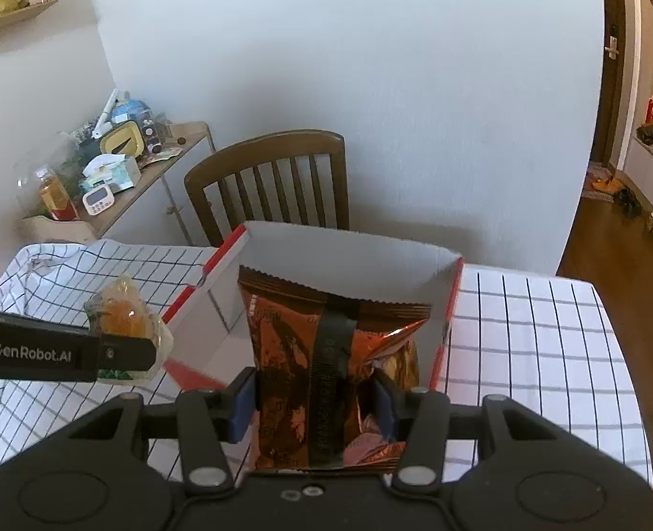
- Camera-to-point x=360, y=117 range in cm?
= 101.1
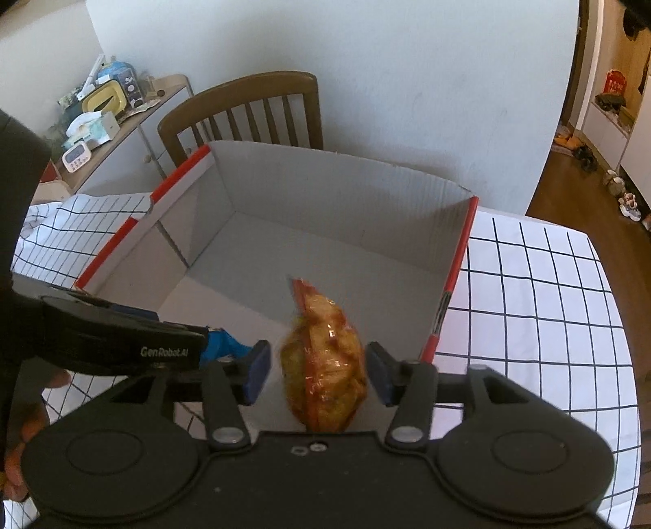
- Camera-to-point x=529, y=380 range in cm?
= 21.0
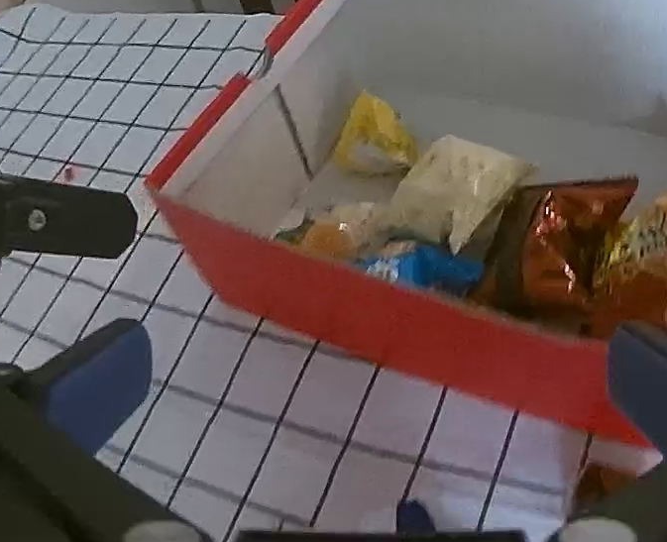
- Camera-to-point x=468, y=108 range in cm?
= 47.5
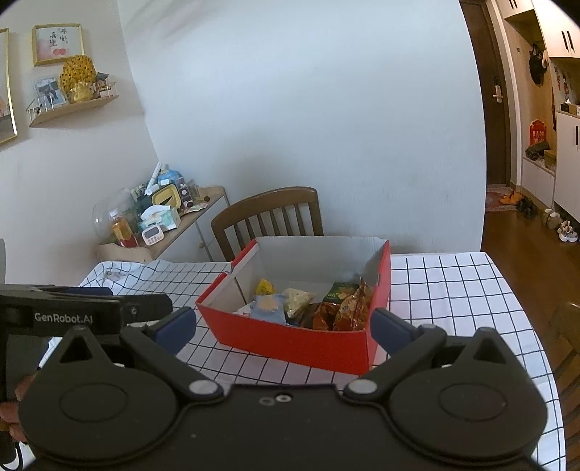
- Camera-to-point x=202, y=392 range in cm?
= 5.4
